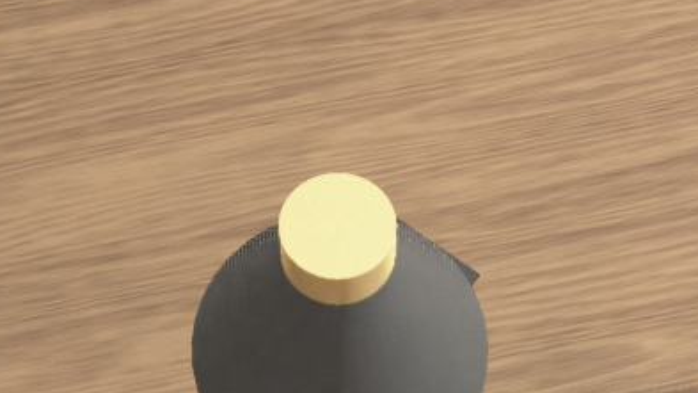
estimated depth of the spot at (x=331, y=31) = 81.0 centimetres.
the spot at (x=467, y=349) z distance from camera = 46.8 centimetres.
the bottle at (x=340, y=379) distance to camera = 43.8 centimetres.
